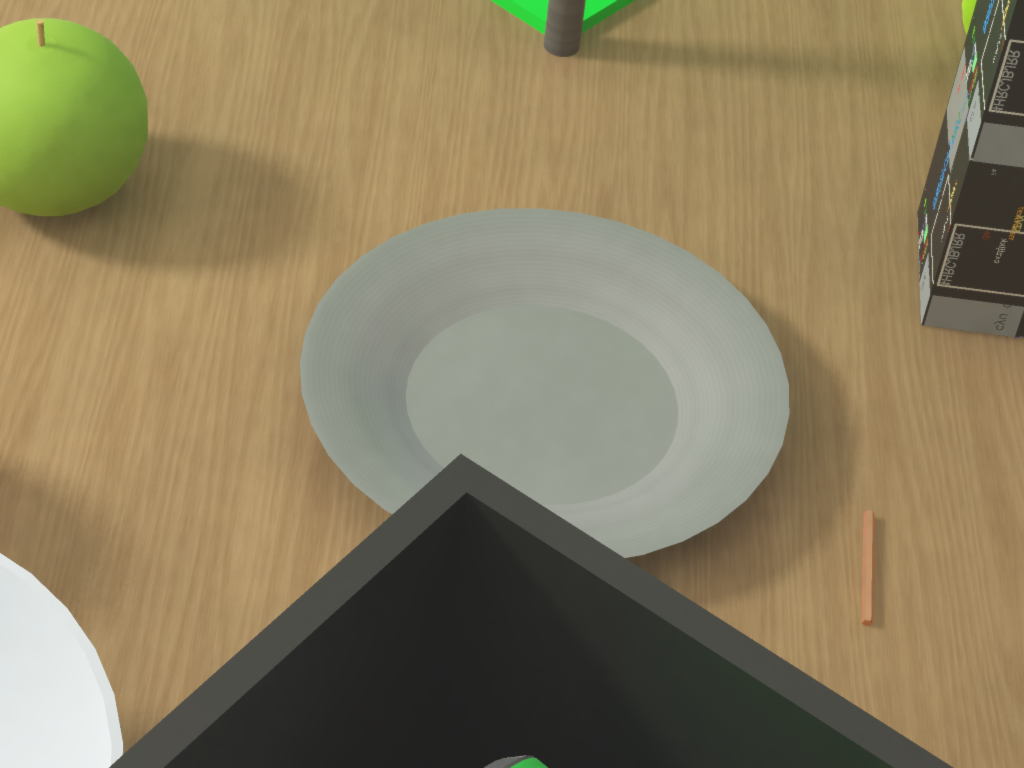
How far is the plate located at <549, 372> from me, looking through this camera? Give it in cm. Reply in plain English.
Somewhere near 81.7 centimetres.
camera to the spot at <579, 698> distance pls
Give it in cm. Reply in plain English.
That's 57.4 centimetres.
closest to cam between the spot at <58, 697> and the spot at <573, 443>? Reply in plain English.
The spot at <58, 697> is closer.
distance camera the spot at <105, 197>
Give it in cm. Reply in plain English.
About 84.3 centimetres from the camera.
